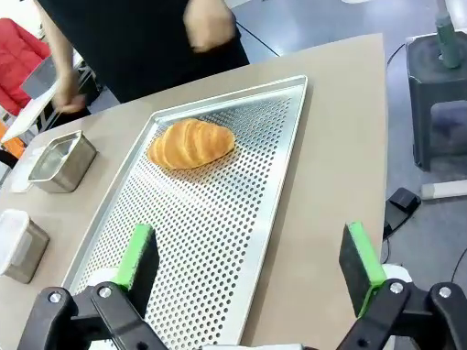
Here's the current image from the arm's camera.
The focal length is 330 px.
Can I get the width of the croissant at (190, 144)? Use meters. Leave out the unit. 0.066
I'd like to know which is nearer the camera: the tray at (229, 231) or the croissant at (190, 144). tray
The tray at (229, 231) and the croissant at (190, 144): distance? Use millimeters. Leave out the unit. 126
